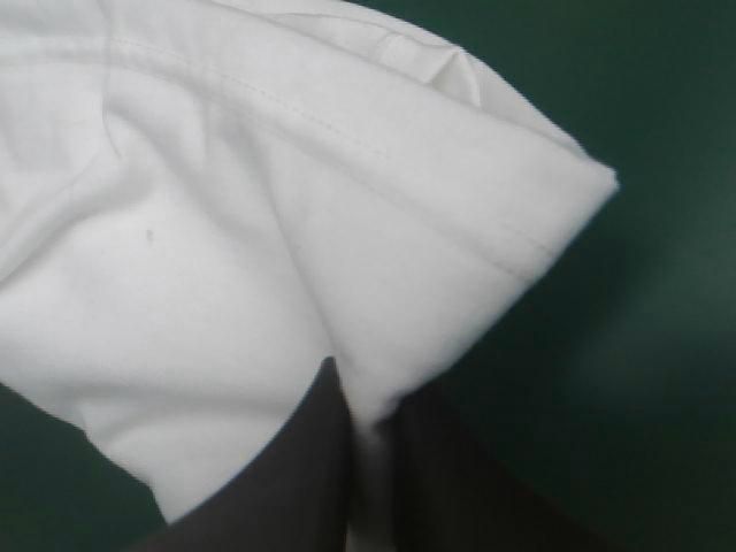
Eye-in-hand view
Estimate the distance between the camera and point (644, 377).

I'd estimate 12.5 centimeters.

How far is point (631, 242) from where the picture was taken?

It's about 13.1 centimeters away.

how far away is point (671, 257) from the camera in this shot

12.6 centimeters or so.

Camera-to-point (599, 38) range?

It's about 14.3 centimeters away.

Which is farther away in this picture, point (726, 428) or point (331, 408)?

Point (726, 428).

Point (331, 408) to point (671, 257), how far?

It's about 8.3 centimeters.

What is the direct line distance between point (599, 38) and point (726, 428)?

Estimated: 9.4 centimeters.

Distance between point (631, 242) and point (642, 505) please

Straight line: 5.7 centimeters.

